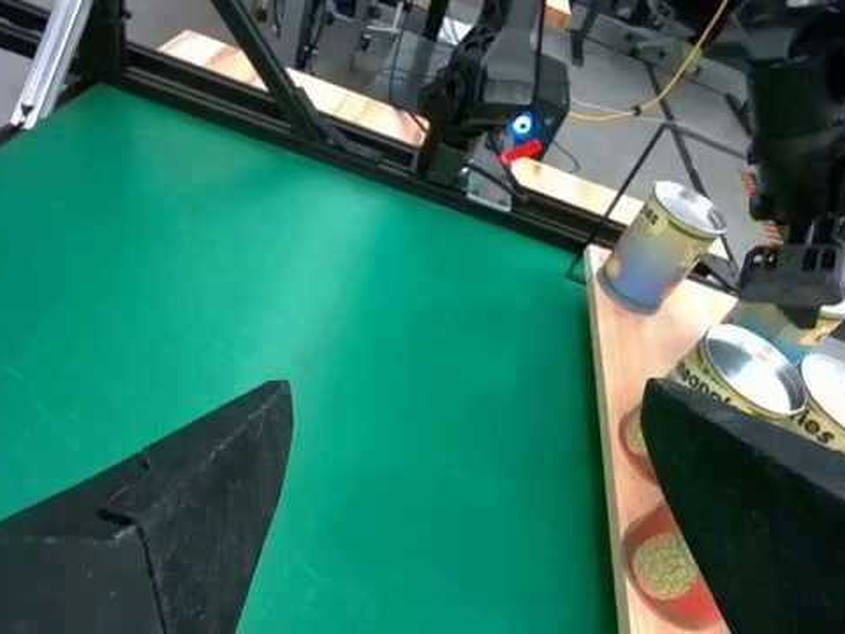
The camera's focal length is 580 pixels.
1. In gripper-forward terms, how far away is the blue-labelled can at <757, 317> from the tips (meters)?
0.25 meters
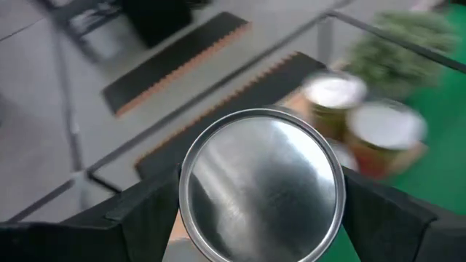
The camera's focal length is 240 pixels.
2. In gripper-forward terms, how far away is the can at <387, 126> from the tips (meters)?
0.15 meters
